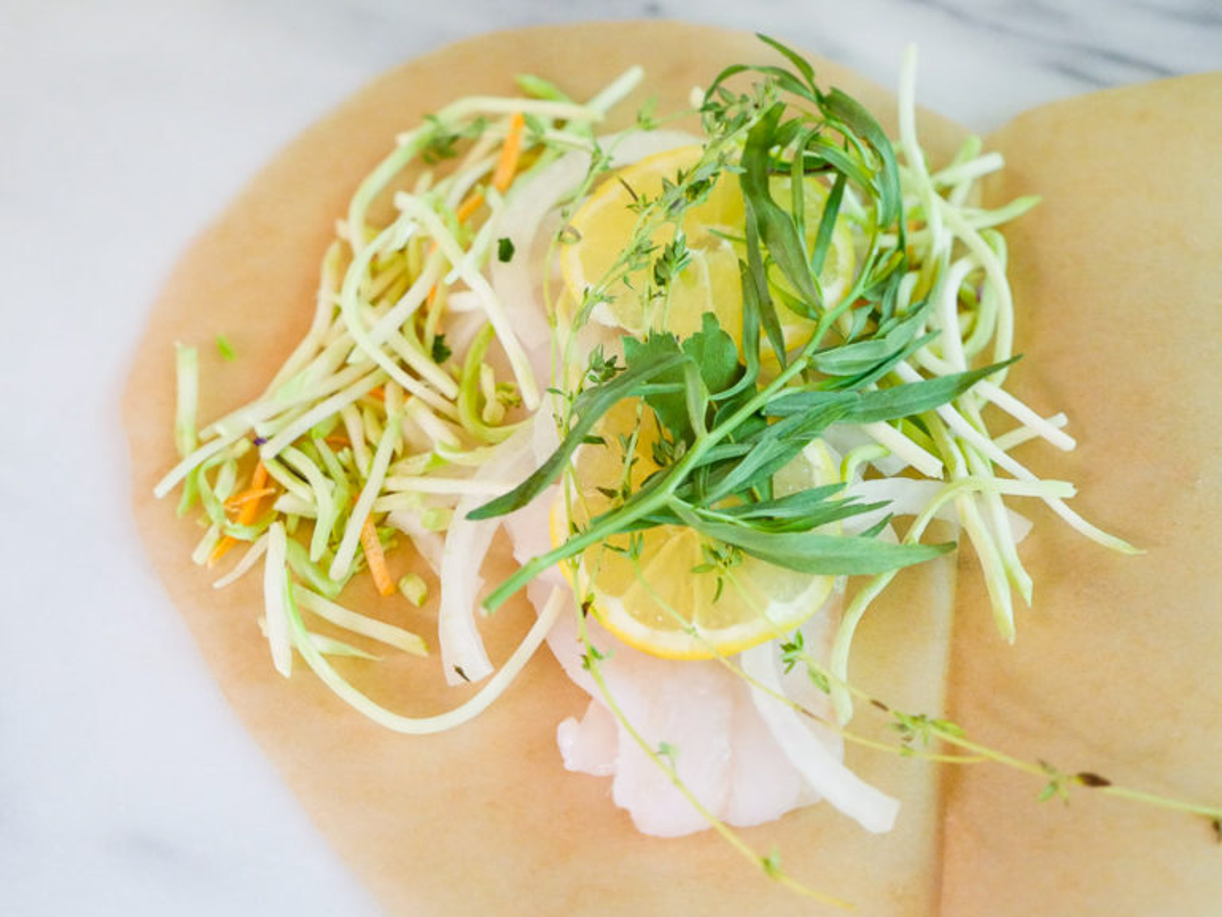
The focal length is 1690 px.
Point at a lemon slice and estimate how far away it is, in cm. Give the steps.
Position in the image: (704, 249)
Edge pixels: (567, 245), (853, 265)
Size in the image = sqrt((853 - 567)^2 + (265 - 245)^2) = 287 px
True size ≈ 5.9 cm
Depth = focal length * true size / size in the image = 1690 * 5.9 / 287 = 34.7 cm
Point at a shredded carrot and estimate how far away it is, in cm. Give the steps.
Position in the image: (244, 508)
Edge pixels: (210, 564), (266, 468)
Size in the image = sqrt((266 - 210)^2 + (564 - 468)^2) = 111 px
True size ≈ 2.4 cm
Depth = focal length * true size / size in the image = 1690 * 2.4 / 111 = 36.5 cm
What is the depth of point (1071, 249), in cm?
37.4
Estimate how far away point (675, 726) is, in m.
0.336
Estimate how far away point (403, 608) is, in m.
0.367
